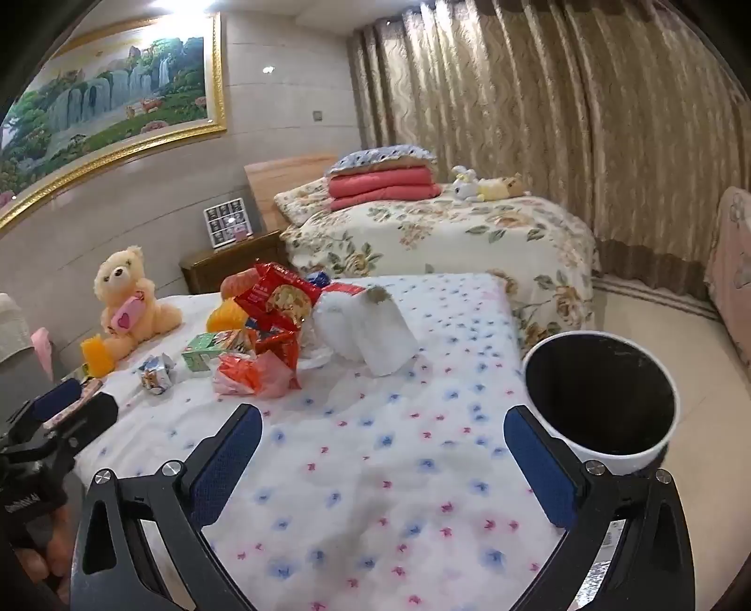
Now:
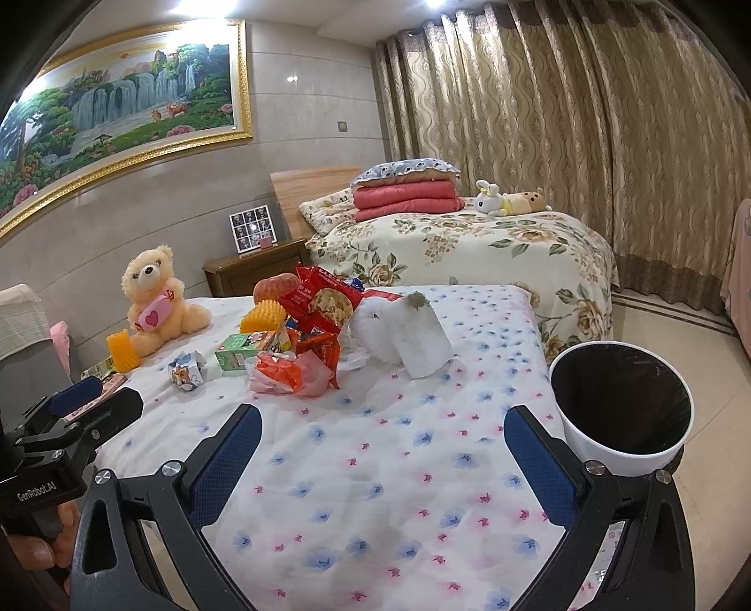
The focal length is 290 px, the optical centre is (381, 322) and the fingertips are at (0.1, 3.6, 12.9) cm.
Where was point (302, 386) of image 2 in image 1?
[262, 388]
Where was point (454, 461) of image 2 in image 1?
[416, 467]
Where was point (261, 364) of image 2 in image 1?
[223, 366]
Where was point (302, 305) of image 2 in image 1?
[259, 304]
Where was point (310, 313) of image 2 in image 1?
[268, 311]
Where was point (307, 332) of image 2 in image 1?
[266, 331]
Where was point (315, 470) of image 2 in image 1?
[275, 476]
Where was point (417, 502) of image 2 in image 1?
[376, 511]
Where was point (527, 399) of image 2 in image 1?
[498, 397]
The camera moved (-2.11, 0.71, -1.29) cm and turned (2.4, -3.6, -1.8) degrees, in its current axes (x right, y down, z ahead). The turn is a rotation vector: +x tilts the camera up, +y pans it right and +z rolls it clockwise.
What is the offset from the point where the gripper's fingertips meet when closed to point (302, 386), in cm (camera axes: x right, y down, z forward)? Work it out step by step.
Match in image 1: (262, 388)
Lens distortion: too large to triangulate
Depth ≈ 26.5 cm
Right of the camera ≈ -7.6 cm
Down from the camera ≈ 6.1 cm
Offset = (right, down, depth) − fingertips = (-7.6, 6.1, 26.5) − (0.1, 3.6, 12.9) = (-7.7, 2.5, 13.6) cm
Would closing now pinch that exact spot? no
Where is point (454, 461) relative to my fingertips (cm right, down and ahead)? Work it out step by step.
Match in image 1: (416, 467)
Lens distortion: too large to triangulate
Depth ≈ 19.0 cm
Right of the camera ≈ 5.3 cm
Down from the camera ≈ 10.2 cm
Offset = (right, down, depth) − fingertips = (5.3, 10.2, 19.0) − (0.1, 3.6, 12.9) = (5.2, 6.6, 6.1) cm
Would closing now pinch that exact spot? no
